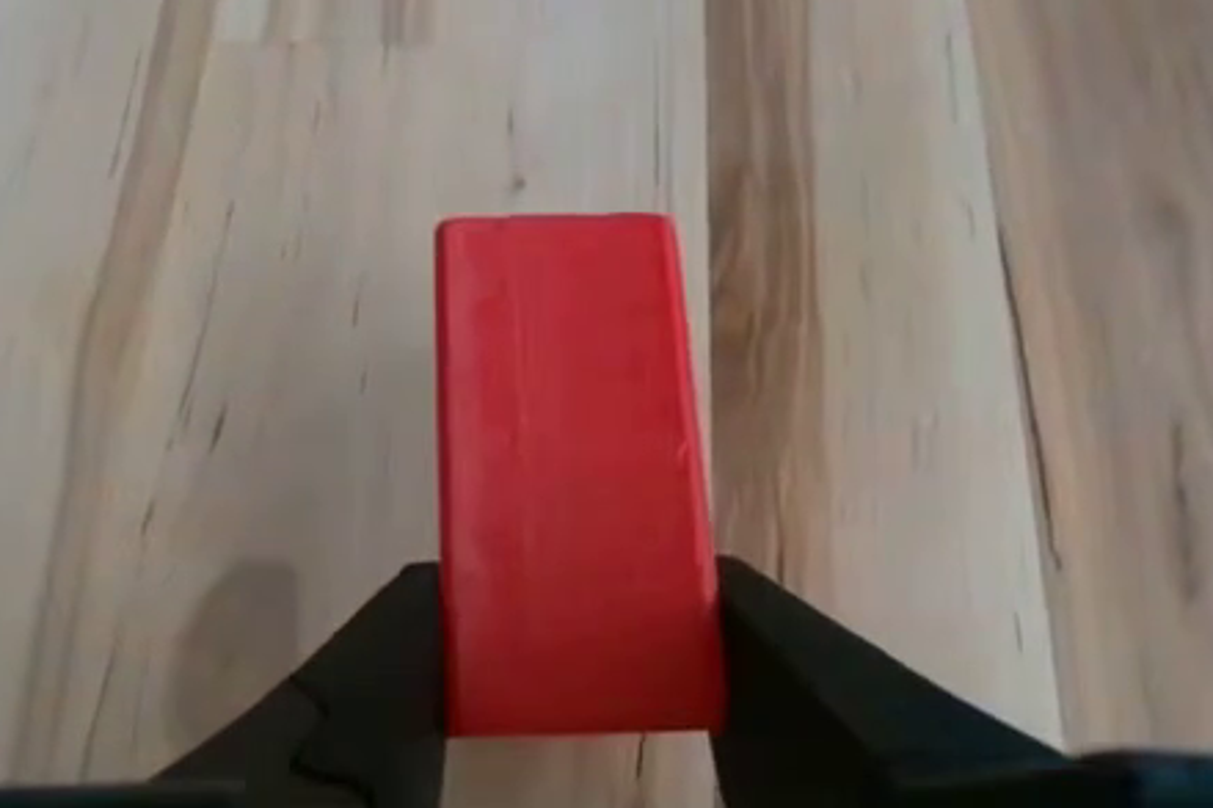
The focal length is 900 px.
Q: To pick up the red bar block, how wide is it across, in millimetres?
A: 28 millimetres
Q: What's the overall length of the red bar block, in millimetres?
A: 59 millimetres
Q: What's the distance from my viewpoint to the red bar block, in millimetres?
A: 95 millimetres
